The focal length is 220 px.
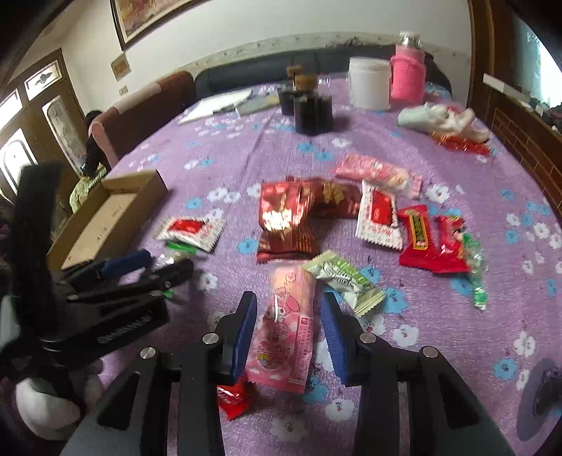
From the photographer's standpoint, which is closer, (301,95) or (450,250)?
(450,250)

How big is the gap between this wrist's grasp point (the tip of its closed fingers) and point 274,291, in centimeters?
1.3

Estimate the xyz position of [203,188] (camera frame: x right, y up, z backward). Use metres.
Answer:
(-0.104, 0.067, -0.251)

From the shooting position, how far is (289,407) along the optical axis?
3.99 inches

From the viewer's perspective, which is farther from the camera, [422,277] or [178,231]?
[178,231]

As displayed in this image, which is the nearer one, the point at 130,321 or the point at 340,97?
the point at 130,321

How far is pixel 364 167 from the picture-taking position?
0.662ft

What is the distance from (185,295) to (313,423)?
13.5cm

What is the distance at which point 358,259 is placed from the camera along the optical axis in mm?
159

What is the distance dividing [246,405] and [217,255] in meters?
0.124

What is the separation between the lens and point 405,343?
11.3 cm

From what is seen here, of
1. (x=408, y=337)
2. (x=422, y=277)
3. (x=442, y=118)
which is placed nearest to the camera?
(x=408, y=337)

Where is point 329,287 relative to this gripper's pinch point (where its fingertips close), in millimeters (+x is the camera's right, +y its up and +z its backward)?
(29, 5, -15)

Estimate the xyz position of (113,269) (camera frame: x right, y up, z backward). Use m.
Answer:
(-0.155, -0.025, -0.147)

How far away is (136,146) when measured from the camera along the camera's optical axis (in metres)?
1.099

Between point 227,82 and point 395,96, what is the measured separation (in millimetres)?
1343

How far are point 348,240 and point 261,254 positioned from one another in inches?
2.80

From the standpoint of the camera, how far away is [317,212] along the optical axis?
186 millimetres

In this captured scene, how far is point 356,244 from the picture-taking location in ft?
0.549

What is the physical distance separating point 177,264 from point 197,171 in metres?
0.184

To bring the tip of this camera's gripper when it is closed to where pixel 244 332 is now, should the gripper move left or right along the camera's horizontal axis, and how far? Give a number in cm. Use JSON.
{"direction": "left", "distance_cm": 1.8}

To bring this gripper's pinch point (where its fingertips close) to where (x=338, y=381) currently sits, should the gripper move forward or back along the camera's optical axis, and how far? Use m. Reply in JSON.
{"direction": "back", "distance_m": 0.022}

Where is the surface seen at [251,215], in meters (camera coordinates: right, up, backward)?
(-0.034, 0.025, -0.206)

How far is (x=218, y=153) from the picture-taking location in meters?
0.300

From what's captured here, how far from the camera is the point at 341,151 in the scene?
0.250 m

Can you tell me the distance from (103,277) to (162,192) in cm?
15.4

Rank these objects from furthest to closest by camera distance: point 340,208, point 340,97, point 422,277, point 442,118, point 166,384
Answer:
point 340,97 → point 442,118 → point 340,208 → point 422,277 → point 166,384
